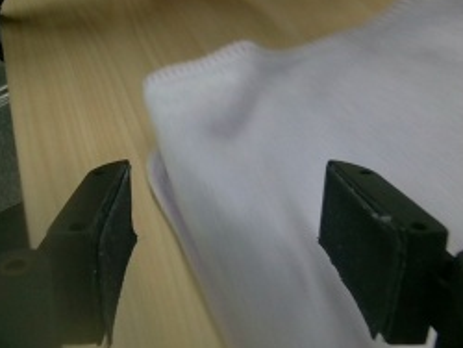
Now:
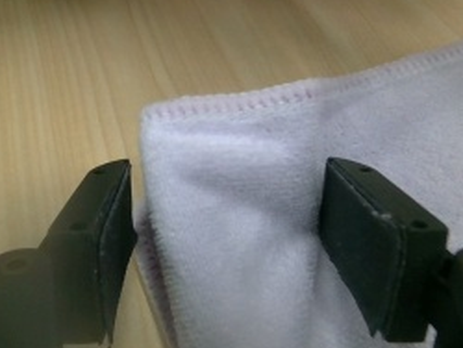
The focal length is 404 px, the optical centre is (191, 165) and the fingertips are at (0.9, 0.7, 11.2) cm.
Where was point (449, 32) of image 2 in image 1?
[369, 11]
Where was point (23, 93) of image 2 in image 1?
[67, 101]
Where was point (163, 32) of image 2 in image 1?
[160, 44]
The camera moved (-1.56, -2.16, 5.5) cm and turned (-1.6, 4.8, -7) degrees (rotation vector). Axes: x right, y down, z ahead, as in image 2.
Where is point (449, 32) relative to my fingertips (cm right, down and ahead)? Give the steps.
Match in image 1: (369, 11)
Lens distortion: small
Without the rotation = (369, 11) rotated by (1.6, -4.8, 7) degrees = (349, 24)
Disparity in x = 349 - 449 = -100 px
Pixels from centre = 349 - 191 = 158 px
Depth = (focal length * move right - pixels from centre * move ahead) / disparity = (404 * (-1.56) - 158 * 5.5) / (-100) = (-630.24 - 869) / (-100) = -1499.24 / (-100) = 15.0 cm
Right of the camera = (x - centre x) * depth / focal length = (449 - 191) * 15.0 / 404 = 9.6 cm
Down from the camera = (y - centre y) * depth / focal length = (32 - 165) * 15.0 / 404 = -4.9 cm
Offset = (right, down, depth) - fingertips = (9.6, -4.9, 15.0) - (0.9, 0.7, 11.2) = (8.7, -5.6, 3.8) cm
Between the fingers? no
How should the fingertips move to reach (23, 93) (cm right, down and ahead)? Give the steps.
Match in image 1: (67, 101)
Lens distortion: small
Without the rotation = (67, 101) rotated by (1.6, -4.8, 7) degrees = (38, 70)
Disparity in y = 70 - 93 = -23 px
Pixels from centre = 70 - 165 = -95 px
Depth = (focal length * move down - pixels from centre * move ahead) / disparity = (404 * (-2.16) - (-95) * 5.5) / (-23) = (-872.64 - (-522.5)) / (-23) = -350.14 / (-23) = 15.2 cm
Right of the camera = (x - centre x) * depth / focal length = (23 - 191) * 15.2 / 404 = -6.3 cm
Down from the camera = (y - centre y) * depth / focal length = (93 - 165) * 15.2 / 404 = -2.7 cm
Offset = (right, down, depth) - fingertips = (-6.3, -2.7, 15.2) - (0.9, 0.7, 11.2) = (-7.2, -3.4, 4.0) cm
Between the fingers? no
